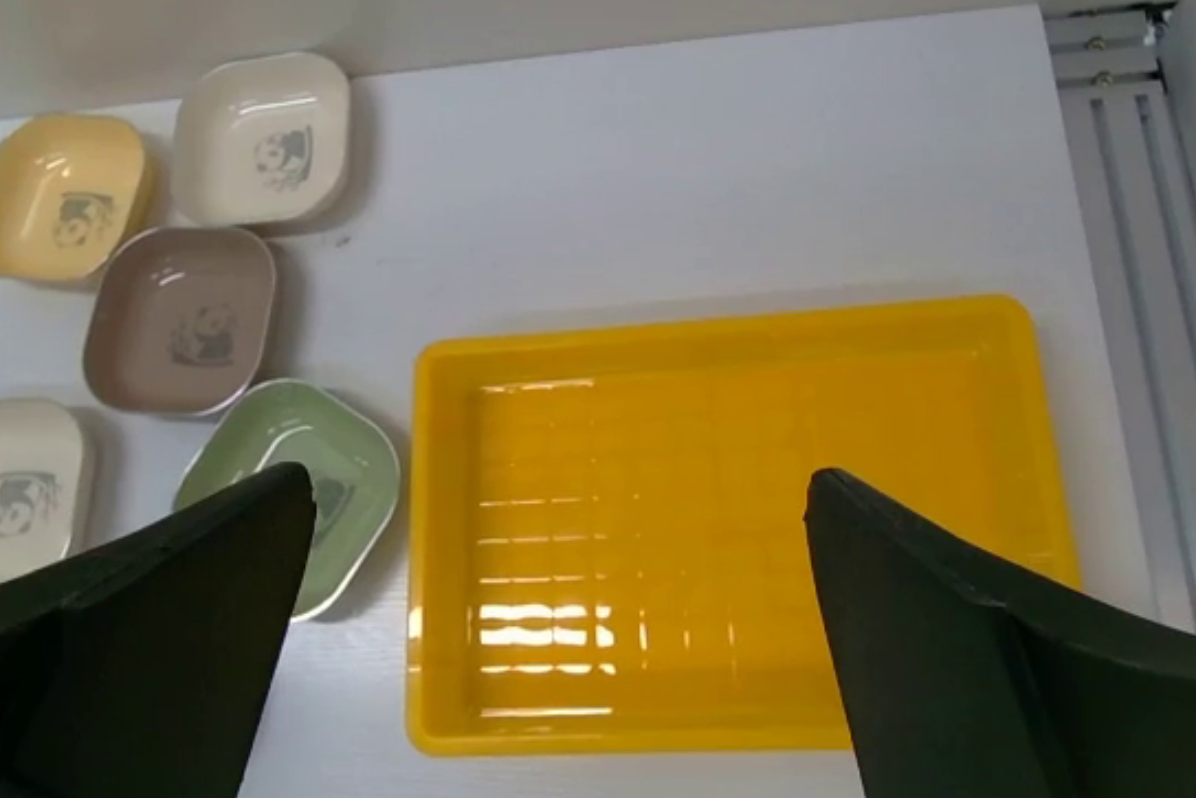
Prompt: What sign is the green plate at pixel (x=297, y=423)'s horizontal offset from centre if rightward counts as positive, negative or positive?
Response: Negative

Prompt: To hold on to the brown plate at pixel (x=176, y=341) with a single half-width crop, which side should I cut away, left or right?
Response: Right

